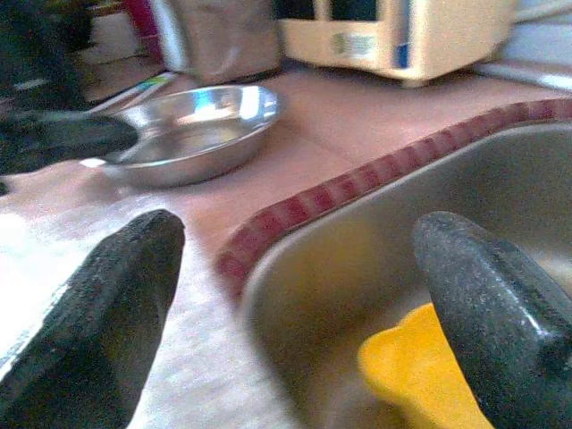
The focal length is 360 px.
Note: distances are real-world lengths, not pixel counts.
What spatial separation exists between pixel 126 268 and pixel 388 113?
0.29 m

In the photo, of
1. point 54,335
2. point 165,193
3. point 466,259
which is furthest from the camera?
point 165,193

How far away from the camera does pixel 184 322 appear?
4.67 inches

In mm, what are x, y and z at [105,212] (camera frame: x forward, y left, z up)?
(248, 123, -3)

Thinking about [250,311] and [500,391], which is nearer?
[500,391]

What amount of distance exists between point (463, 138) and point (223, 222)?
19.1 cm

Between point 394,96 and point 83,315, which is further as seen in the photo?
point 394,96

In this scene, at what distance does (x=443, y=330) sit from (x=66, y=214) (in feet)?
0.84

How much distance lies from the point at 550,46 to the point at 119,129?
0.40 metres

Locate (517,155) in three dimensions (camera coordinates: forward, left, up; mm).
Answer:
(282, -190, 41)

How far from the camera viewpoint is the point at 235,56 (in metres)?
0.42

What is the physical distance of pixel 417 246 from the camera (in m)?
0.10

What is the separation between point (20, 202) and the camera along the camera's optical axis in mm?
283

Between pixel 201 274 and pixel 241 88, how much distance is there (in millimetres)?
225

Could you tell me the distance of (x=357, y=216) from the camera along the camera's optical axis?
0.23 meters

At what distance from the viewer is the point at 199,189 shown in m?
0.26

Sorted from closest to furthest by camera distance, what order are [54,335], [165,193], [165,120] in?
[54,335] → [165,193] → [165,120]

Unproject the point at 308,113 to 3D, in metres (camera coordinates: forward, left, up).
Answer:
(0.340, -0.025, 0.089)

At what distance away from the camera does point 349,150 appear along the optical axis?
0.882ft

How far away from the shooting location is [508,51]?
375mm

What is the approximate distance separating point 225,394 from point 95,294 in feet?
0.17

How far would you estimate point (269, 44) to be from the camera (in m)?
0.43
